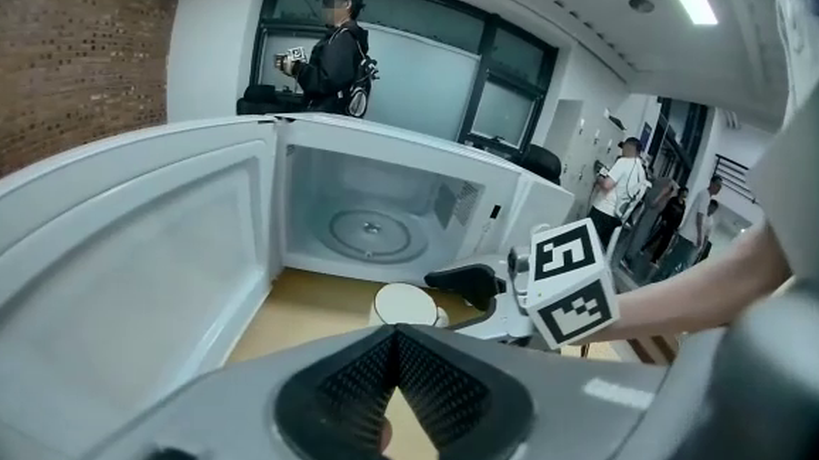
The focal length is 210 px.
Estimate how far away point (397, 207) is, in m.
0.570
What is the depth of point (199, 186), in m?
0.138
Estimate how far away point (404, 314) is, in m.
0.225
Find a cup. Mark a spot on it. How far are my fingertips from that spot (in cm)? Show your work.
Where the fingertips would meet: at (402, 323), depth ~ 11.0 cm
Cup: at (405, 305), depth ~ 23.6 cm
Forward = object depth - fingertip depth = 23.6 - 11.0 = 12.6 cm
Right of the fingertips ~ 1.3 cm
Down from the fingertips ~ 3.8 cm
Straight-line distance = sqrt(forward**2 + right**2 + down**2) = sqrt(12.6**2 + 1.3**2 + 3.8**2) = 13.2 cm
